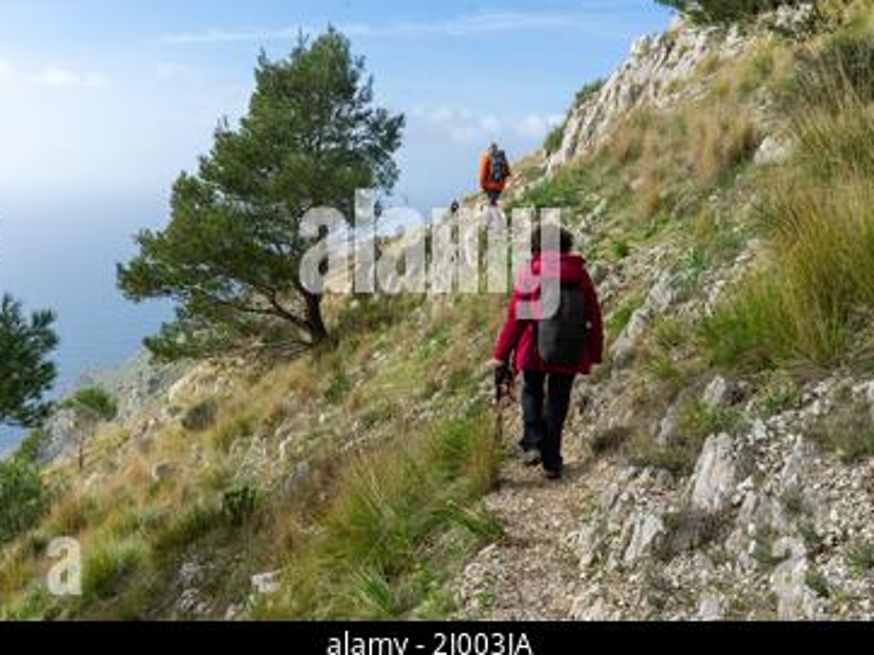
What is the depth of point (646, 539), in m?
4.277
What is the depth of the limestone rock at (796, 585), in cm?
344.5
